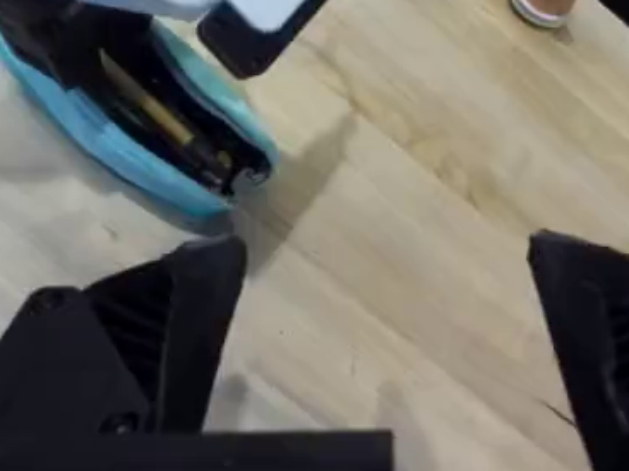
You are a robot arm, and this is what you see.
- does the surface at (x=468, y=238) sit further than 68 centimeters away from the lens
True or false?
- False.
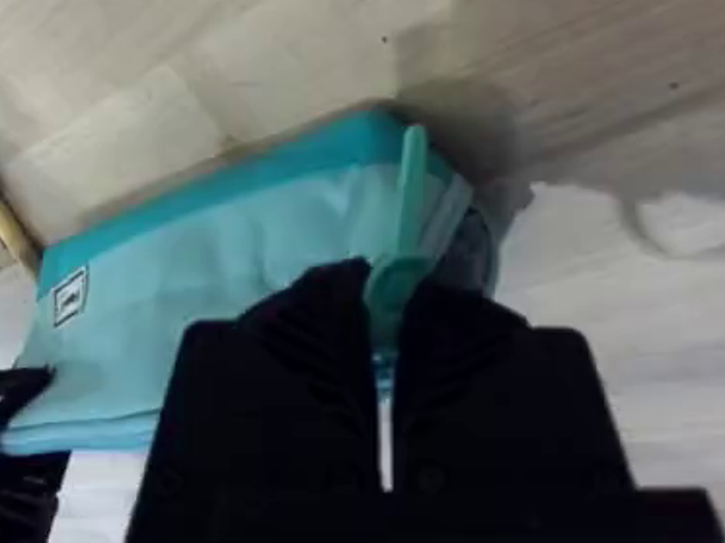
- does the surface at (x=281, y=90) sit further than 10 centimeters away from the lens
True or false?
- True.
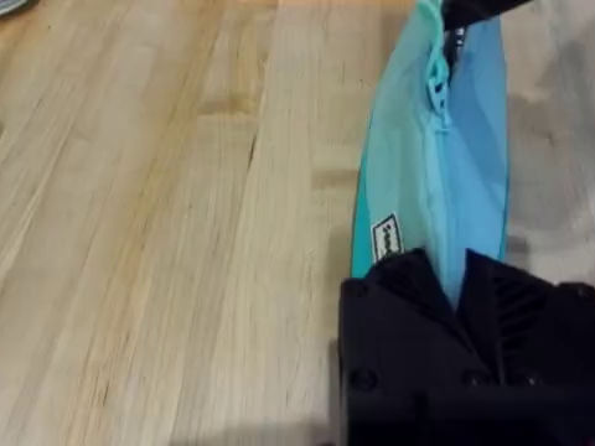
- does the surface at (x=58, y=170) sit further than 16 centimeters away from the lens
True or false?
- True.
